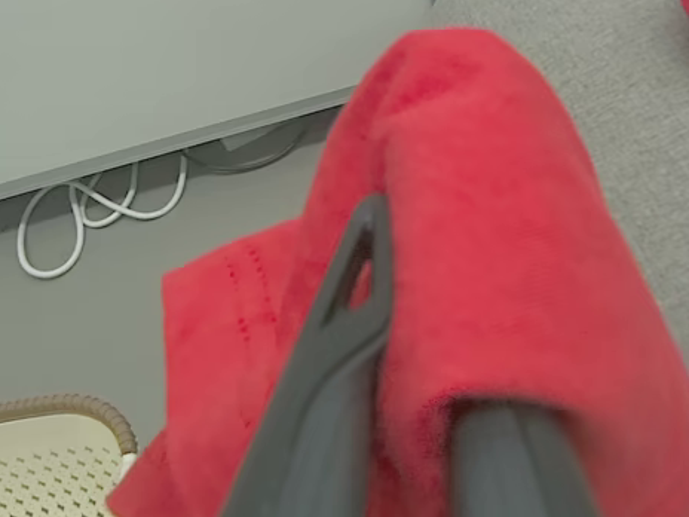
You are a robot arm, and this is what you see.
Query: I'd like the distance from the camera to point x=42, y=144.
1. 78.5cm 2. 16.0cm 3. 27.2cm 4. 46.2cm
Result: 1. 78.5cm
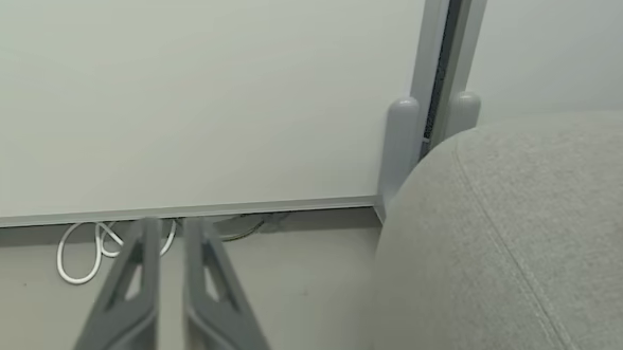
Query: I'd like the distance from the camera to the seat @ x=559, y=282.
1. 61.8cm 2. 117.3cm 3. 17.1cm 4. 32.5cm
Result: 4. 32.5cm
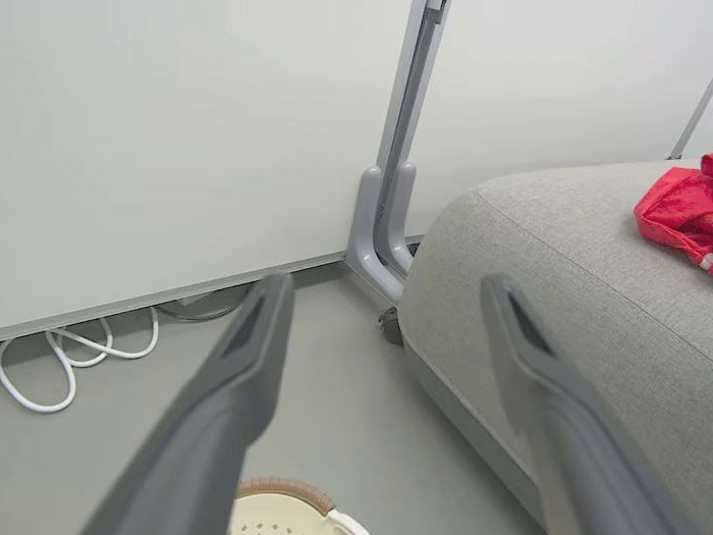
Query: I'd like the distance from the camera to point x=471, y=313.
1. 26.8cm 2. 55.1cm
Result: 2. 55.1cm
